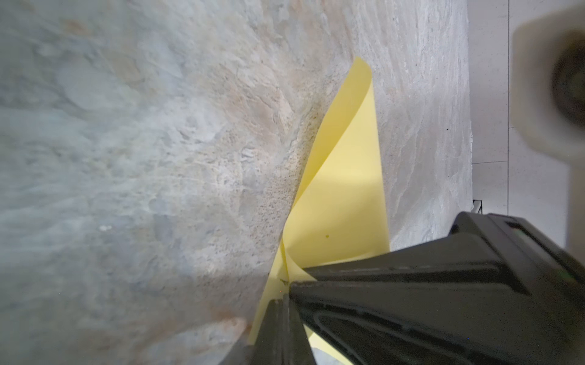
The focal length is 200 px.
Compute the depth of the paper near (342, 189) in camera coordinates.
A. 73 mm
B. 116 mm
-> B
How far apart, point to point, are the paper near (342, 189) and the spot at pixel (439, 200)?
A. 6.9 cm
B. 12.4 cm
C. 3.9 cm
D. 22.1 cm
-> D
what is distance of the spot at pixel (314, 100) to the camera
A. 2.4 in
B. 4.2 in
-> B
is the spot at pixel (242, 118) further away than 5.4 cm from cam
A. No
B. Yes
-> B
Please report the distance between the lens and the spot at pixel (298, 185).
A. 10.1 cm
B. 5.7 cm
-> A
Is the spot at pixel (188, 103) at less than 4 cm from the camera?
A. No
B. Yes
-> A
